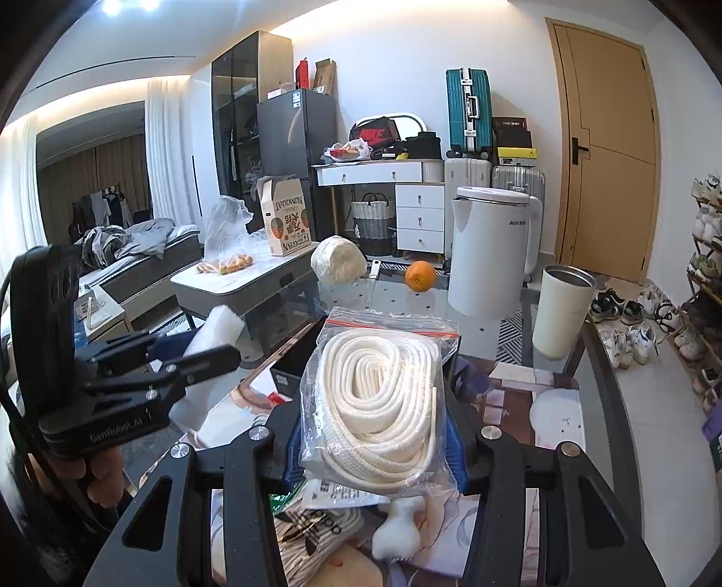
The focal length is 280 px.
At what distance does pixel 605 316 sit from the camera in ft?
3.792

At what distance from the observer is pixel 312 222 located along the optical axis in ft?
6.936

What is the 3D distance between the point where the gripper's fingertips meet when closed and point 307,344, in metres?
0.217

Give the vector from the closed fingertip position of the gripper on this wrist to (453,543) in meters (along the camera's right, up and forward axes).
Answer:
(0.065, -0.156, 0.034)

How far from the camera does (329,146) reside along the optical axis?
6.796 ft

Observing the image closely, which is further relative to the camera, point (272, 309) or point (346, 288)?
point (346, 288)

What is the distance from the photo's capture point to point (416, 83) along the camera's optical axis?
1621 mm

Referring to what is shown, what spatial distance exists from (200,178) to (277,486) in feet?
11.700

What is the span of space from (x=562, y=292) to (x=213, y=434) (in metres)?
0.472

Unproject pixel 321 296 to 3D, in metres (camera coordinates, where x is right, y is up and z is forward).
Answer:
(-0.113, 0.034, 0.582)

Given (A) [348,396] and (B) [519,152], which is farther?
(B) [519,152]

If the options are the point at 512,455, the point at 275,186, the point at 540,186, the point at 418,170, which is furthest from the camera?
the point at 418,170

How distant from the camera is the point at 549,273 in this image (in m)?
0.345

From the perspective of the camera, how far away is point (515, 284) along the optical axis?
0.444 metres

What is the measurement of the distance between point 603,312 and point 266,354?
1632mm

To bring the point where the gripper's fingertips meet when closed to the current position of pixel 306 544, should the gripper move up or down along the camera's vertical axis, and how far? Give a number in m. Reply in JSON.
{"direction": "down", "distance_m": 0.141}

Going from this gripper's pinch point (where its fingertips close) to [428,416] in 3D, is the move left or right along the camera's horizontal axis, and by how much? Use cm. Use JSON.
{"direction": "right", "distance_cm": 1.8}

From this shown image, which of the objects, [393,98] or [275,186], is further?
[393,98]

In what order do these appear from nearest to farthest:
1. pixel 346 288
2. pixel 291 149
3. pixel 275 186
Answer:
pixel 346 288, pixel 275 186, pixel 291 149

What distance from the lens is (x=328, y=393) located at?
0.329ft

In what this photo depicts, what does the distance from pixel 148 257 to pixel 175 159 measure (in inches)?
85.24

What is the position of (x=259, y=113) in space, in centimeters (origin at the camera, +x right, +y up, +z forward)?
(-99.1, 170.9, 176.9)

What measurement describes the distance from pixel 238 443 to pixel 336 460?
32 mm

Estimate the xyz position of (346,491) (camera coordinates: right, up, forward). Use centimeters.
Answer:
(-2.3, -14.7, 19.3)

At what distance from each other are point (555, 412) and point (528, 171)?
1580 mm

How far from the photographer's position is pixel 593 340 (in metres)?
0.386

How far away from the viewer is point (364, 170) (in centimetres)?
177.4
